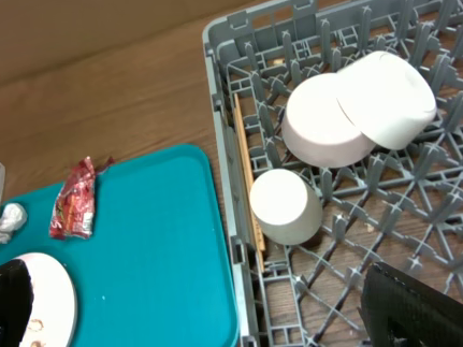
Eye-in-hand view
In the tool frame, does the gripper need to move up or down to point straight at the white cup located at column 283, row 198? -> down
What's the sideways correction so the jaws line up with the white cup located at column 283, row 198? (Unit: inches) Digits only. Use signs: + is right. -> 3.3
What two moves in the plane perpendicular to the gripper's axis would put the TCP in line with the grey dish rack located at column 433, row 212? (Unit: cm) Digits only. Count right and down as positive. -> 25.7, 14.4
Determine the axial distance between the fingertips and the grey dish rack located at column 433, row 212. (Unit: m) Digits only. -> 0.245
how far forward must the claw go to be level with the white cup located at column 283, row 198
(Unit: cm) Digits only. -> 21.9
